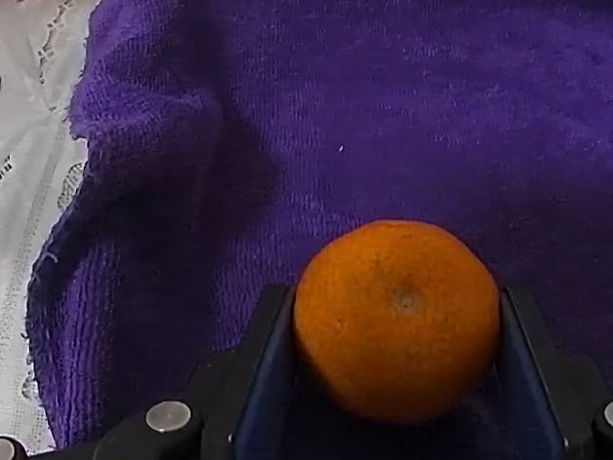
Which of the two, the purple towel or the mandarin, is further from the camera?
=> purple towel
How wide does the mandarin measure in centimeters? Roughly is fine. Number only.
=> 4
